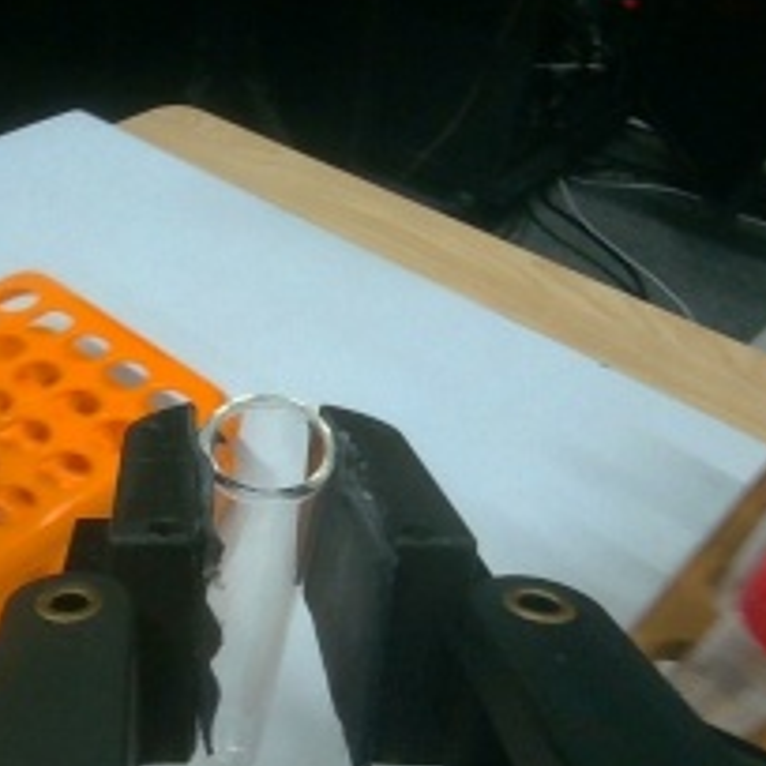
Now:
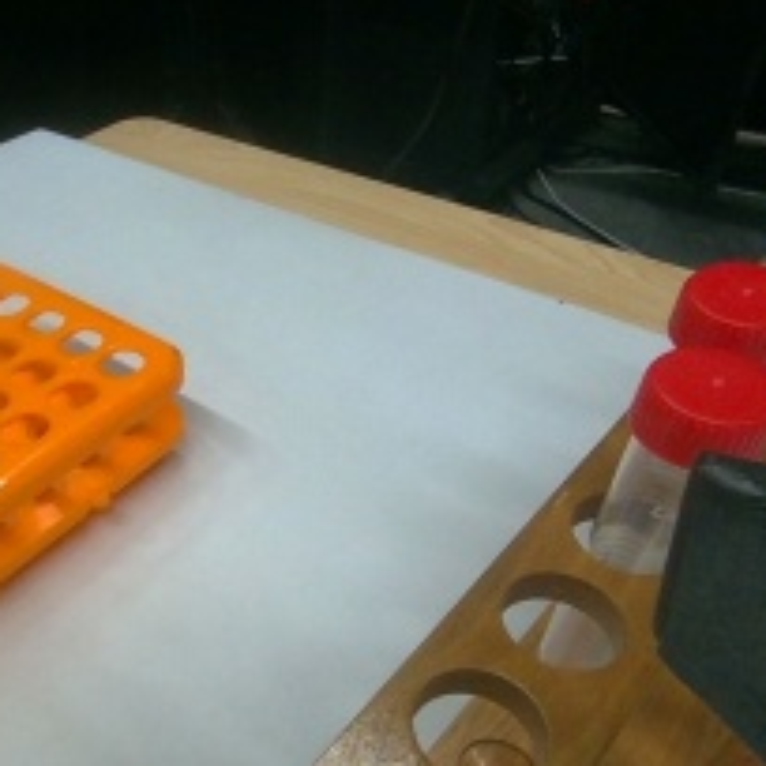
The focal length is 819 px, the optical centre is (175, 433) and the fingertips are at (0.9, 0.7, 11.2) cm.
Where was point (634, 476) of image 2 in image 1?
[727, 643]
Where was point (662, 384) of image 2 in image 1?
out of view
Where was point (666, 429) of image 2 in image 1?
out of view
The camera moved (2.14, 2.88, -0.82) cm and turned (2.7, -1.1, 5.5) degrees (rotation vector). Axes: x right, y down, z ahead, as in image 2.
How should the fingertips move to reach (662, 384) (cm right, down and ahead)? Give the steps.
Same point in image 1: out of view, so can't triangulate
Depth by eye ≈ 13.6 cm
Right of the camera = (x - centre x) · depth / focal length = (662 - 175) · 13.6 / 819 = 8.1 cm
Down from the camera = (y - centre y) · depth / focal length = (384 - 433) · 13.6 / 819 = -0.8 cm
From the fingertips = (right, down, depth) - fingertips = (8.1, -0.8, 13.6) - (0.9, 0.7, 11.2) = (7.2, -1.5, 2.4) cm
Is that point where the fingertips would close? no
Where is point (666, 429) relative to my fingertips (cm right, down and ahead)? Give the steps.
Same point in image 1: out of view, so can't triangulate
Depth by eye ≈ 13.5 cm
Right of the camera = (x - centre x) · depth / focal length = (666 - 175) · 13.5 / 819 = 8.1 cm
Down from the camera = (y - centre y) · depth / focal length = (429 - 433) · 13.5 / 819 = -0.1 cm
From the fingertips = (right, down, depth) - fingertips = (8.1, -0.1, 13.5) - (0.9, 0.7, 11.2) = (7.2, -0.8, 2.3) cm
Is that point where the fingertips would close? no
